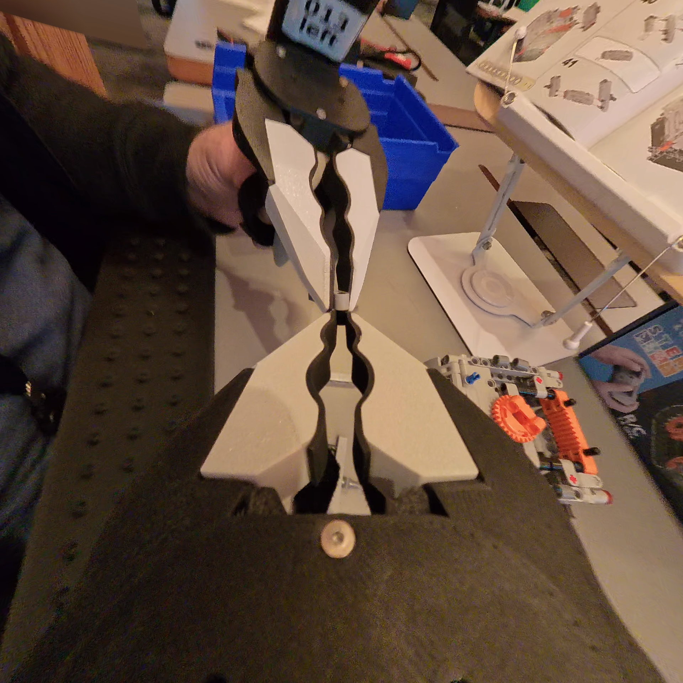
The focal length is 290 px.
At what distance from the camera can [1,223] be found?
0.197 meters

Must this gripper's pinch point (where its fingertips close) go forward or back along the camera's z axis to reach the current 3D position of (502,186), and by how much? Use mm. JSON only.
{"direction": "forward", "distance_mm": 176}

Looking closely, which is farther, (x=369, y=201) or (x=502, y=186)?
(x=502, y=186)

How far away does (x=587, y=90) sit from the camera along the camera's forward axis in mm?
229

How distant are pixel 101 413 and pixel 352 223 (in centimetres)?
21.9

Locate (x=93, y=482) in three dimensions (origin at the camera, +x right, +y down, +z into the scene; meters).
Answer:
(-0.161, 0.091, 0.186)

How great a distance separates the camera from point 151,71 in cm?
199.6

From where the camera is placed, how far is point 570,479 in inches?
6.72

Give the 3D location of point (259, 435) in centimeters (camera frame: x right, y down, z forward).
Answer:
(-2.1, 2.4, 7.2)

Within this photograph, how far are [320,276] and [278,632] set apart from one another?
123mm

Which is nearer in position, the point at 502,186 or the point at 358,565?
the point at 358,565

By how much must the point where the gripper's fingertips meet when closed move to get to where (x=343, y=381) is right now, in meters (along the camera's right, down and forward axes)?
(0.001, 0.054, 0.126)

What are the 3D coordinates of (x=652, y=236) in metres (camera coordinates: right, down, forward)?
(0.213, -0.072, 0.196)

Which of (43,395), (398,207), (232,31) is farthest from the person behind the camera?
(232,31)

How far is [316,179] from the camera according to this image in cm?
18.8

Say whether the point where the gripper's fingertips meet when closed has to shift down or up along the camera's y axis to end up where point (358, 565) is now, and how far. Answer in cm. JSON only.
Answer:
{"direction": "down", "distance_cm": 5.1}

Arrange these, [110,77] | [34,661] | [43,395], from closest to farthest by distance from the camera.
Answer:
[34,661], [43,395], [110,77]

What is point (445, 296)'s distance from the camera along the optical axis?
1.200ft

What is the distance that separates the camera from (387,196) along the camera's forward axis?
1.364 ft

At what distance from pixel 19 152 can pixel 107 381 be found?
0.173 m

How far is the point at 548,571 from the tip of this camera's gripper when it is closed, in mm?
122

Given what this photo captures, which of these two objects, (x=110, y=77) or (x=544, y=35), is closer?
(x=544, y=35)

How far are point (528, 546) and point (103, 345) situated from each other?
11.42 inches

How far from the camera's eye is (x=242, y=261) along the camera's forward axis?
1.089 ft

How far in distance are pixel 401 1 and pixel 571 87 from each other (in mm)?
1273

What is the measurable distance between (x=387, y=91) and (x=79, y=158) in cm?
45.9

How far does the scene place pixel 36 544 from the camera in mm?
166
